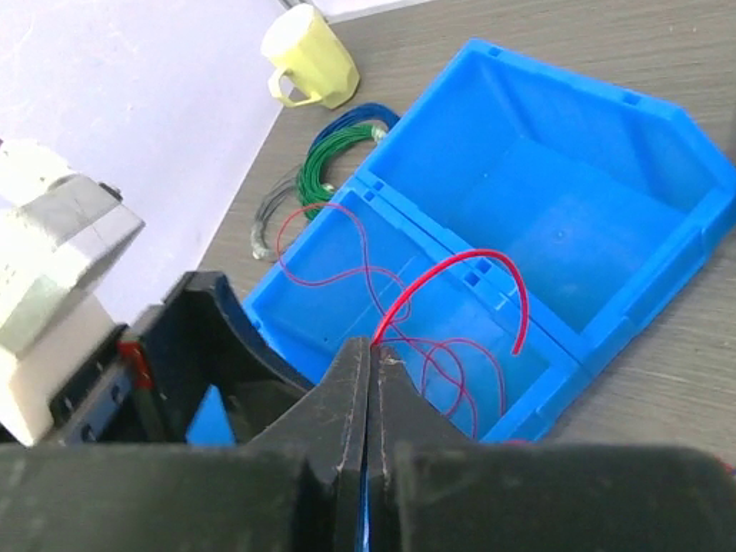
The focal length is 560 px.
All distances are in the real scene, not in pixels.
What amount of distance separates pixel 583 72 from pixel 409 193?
0.206 meters

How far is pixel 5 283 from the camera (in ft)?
0.490

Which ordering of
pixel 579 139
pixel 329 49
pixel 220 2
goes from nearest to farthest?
pixel 579 139
pixel 329 49
pixel 220 2

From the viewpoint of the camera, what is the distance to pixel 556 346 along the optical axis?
0.343 metres

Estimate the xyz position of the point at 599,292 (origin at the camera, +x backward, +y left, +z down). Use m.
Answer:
(-0.416, -0.174, 0.012)

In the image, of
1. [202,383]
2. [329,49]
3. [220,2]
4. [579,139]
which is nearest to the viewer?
[202,383]

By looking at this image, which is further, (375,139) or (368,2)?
(368,2)

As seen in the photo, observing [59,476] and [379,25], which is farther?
[379,25]

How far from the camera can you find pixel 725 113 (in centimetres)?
42.4

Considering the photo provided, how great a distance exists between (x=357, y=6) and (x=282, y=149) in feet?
0.887

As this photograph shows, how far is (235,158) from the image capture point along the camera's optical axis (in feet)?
2.854

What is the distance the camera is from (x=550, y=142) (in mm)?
491

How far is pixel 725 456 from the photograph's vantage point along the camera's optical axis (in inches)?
12.81

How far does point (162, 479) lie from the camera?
0.033m

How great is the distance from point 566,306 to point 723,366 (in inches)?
4.46

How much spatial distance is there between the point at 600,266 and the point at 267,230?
42.3 cm

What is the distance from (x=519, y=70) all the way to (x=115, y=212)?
34.7 centimetres

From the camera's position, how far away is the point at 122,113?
0.743m

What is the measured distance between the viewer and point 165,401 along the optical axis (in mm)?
206

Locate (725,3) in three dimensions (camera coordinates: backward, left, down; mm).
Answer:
(-468, -302, -230)

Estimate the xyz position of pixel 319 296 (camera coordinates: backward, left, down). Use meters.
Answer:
(-0.511, 0.044, 0.019)

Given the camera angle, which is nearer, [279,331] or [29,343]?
[29,343]

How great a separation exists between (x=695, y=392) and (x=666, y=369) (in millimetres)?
23
